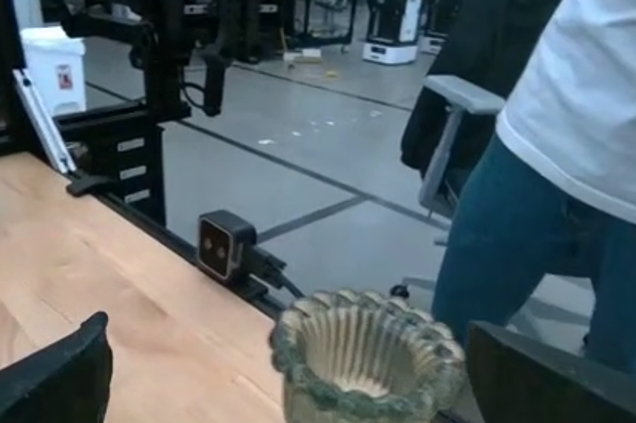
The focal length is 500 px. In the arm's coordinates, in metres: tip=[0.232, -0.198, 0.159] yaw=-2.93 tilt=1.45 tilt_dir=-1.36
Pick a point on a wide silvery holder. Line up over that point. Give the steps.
Wide silvery holder: pixel (366, 357)
Spot straight below the gripper: (295, 348)
Gap right in the picture ≈ 0.017 m
Gap up in the picture ≈ 0.003 m
Picture right, in the arm's axes = (cos(yaw), sin(yaw)) = (cos(-2.93), sin(-2.93)) = (-0.978, -0.210)
Picture up, in the arm's axes = (-sin(yaw), cos(yaw)) = (0.210, -0.978)
Move = gap right × picture right + gap up × picture up = 0.017 × (-0.978, -0.210) + 0.003 × (0.210, -0.978) = (-0.016, -0.007) m
New position = tip + move = (0.232, -0.198) + (-0.016, -0.007) = (0.216, -0.205) m
Length of the move = √((-0.016)² + (-0.007)²) = 0.017 m
Lined up before the move (within 0.02 m)? 0.017 < 0.02, so yes
